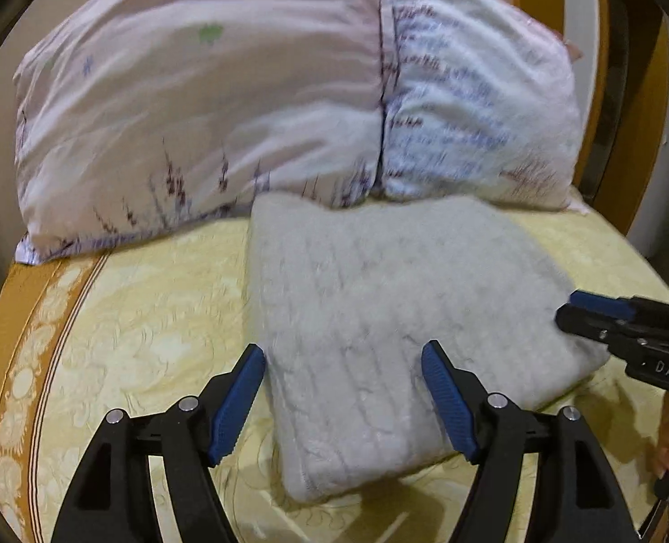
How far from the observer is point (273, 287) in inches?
5.65

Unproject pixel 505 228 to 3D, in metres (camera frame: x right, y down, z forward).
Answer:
(0.152, -0.039, 0.212)

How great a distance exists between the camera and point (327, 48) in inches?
8.58

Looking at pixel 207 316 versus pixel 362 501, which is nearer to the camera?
pixel 362 501

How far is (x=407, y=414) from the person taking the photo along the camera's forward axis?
0.103m

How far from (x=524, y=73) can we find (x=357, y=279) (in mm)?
389

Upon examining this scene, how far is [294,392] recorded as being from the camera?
0.341 ft

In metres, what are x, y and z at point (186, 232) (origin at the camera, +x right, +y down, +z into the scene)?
(-0.165, -0.044, 0.275)

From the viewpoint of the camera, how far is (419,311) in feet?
0.440

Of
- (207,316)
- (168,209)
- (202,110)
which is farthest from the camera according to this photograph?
(168,209)

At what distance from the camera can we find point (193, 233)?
0.272 metres

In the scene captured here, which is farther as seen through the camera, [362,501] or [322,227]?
[322,227]

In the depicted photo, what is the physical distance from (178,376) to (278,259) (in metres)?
0.100

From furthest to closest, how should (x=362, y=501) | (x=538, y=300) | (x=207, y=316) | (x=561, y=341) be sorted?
(x=207, y=316) → (x=538, y=300) → (x=561, y=341) → (x=362, y=501)

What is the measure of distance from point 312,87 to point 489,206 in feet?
0.725

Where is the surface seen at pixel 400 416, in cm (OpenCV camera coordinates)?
(2.7, 6.0, 10.2)

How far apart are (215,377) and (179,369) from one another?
8.9 centimetres

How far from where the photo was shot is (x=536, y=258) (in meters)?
0.181

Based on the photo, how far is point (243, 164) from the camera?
256mm

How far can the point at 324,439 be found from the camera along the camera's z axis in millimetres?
91

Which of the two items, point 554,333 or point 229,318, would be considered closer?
point 554,333

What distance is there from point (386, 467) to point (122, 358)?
7.55 inches

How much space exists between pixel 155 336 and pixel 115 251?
0.570 feet
